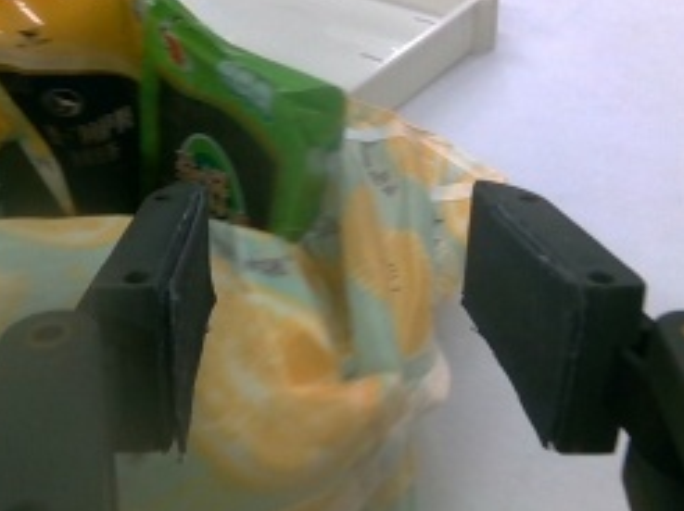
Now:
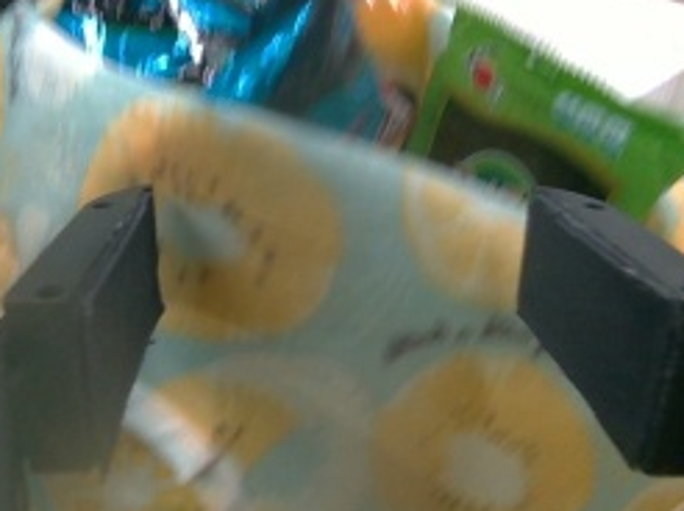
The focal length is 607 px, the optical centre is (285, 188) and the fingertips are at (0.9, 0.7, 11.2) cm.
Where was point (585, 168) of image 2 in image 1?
[257, 135]
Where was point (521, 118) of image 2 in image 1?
[207, 87]
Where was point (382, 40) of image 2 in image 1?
[42, 27]
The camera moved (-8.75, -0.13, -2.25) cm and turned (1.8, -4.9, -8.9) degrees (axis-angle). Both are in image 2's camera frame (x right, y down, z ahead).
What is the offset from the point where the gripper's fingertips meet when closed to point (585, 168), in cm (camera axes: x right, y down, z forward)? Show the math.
Same point in image 1: (257, 135)
Lens distortion: small
With the camera's turn undone = (257, 135) rotated by (-1.8, 4.9, 8.9) degrees = (316, 154)
Disparity in x = 316 - 585 = -269 px
Pixels from centre = 316 - 285 = 31 px
Depth = (focal length × move right - pixels from centre × move ahead) / disparity = (607 × (-8.75) - 31 × (-2.25)) / (-269) = (-5311.25 - (-69.75)) / (-269) = -5241.5 / (-269) = 19.5 cm
Right of the camera = (x - centre x) × depth / focal length = (585 - 285) × 19.5 / 607 = 9.6 cm
Down from the camera = (y - centre y) × depth / focal length = (168 - 188) × 19.5 / 607 = -0.6 cm
From the fingertips = (right, down, depth) - fingertips = (9.6, -0.6, 19.5) - (0.9, 0.7, 11.2) = (8.7, -1.3, 8.3) cm
If I closed now, would that point be between the fingertips? no
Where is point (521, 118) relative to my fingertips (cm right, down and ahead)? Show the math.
Same point in image 1: (207, 87)
Lens distortion: small
With the camera's turn undone = (207, 87) rotated by (-1.8, 4.9, 8.9) degrees = (274, 100)
Disparity in x = 274 - 521 = -247 px
Pixels from centre = 274 - 285 = -11 px
Depth = (focal length × move right - pixels from centre × move ahead) / disparity = (607 × (-8.75) - (-11) × (-2.25)) / (-247) = (-5311.25 - 24.75) / (-247) = -5336 / (-247) = 21.6 cm
Right of the camera = (x - centre x) × depth / focal length = (521 - 285) × 21.6 / 607 = 8.4 cm
Down from the camera = (y - centre y) × depth / focal length = (118 - 188) × 21.6 / 607 = -2.5 cm
From the fingertips = (right, down, depth) - fingertips = (8.4, -2.5, 21.6) - (0.9, 0.7, 11.2) = (7.5, -3.2, 10.4) cm
If I closed now, would that point be between the fingertips? no
